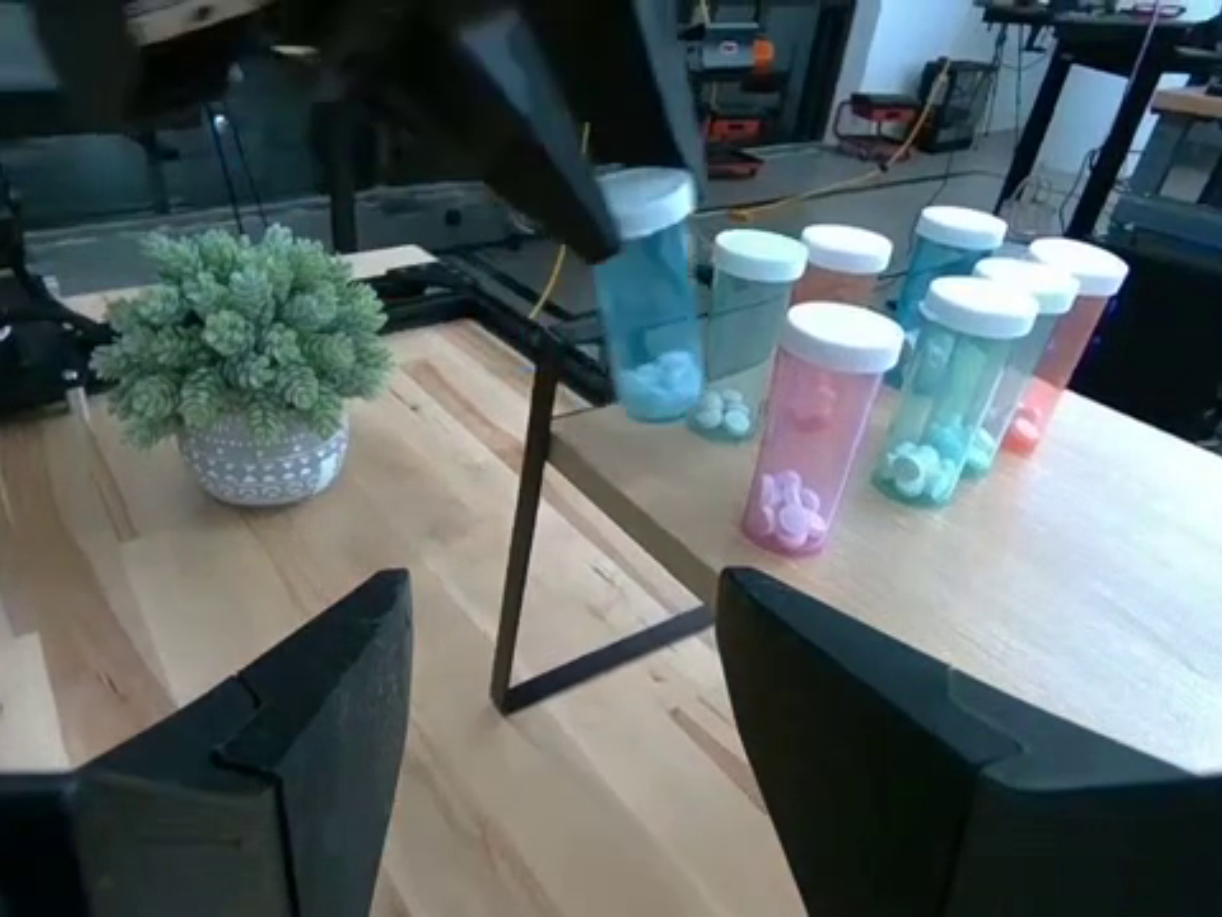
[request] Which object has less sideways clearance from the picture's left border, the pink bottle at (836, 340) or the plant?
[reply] The plant.
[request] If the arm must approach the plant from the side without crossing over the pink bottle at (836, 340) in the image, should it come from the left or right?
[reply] Left.
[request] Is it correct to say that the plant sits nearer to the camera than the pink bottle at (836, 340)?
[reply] No.
